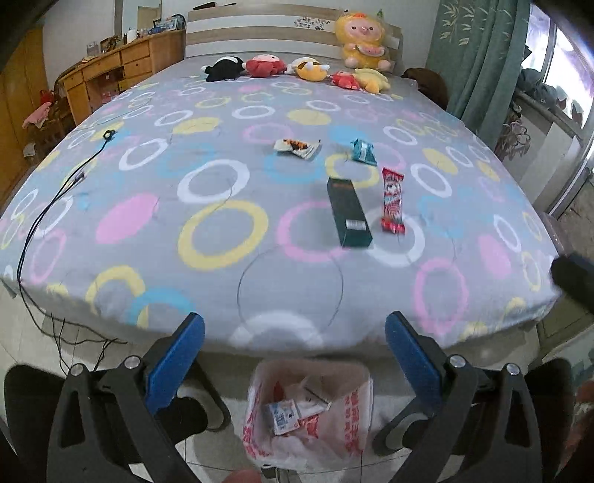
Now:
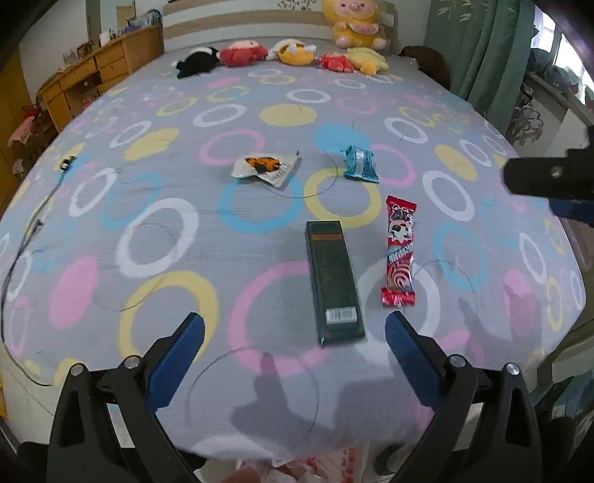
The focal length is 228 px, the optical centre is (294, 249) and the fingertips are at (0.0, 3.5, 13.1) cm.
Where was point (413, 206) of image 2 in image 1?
[401, 176]
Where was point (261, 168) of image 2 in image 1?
[295, 146]
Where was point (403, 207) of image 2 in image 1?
[394, 175]
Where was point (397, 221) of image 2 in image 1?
[390, 182]
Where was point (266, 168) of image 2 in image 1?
[298, 147]
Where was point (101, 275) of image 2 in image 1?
[162, 204]
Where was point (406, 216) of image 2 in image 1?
[396, 179]
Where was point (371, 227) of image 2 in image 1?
[372, 189]
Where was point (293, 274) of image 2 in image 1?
[321, 207]
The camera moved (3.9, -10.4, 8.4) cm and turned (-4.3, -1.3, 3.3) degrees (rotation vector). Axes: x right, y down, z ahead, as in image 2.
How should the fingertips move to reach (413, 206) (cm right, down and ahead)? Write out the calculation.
In image 1: (401, 176)
Lens distortion: too large to triangulate
Depth by eye ≈ 23.2 cm
Right of the camera ≈ 13.6 cm
Down from the camera ≈ -4.9 cm
Offset = (right, down, depth) - fingertips = (13.6, -4.9, 23.2) - (0.0, 3.5, 13.1) = (13.6, -8.4, 10.1) cm
Between the fingers? no
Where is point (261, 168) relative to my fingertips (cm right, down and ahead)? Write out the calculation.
In image 1: (295, 146)
Lens distortion: too large to triangulate
Depth by eye ≈ 26.4 cm
Right of the camera ≈ -3.9 cm
Down from the camera ≈ -9.9 cm
Offset = (right, down, depth) - fingertips = (-3.9, -9.9, 26.4) - (0.0, 3.5, 13.1) = (-3.9, -13.4, 13.3) cm
Between the fingers? no
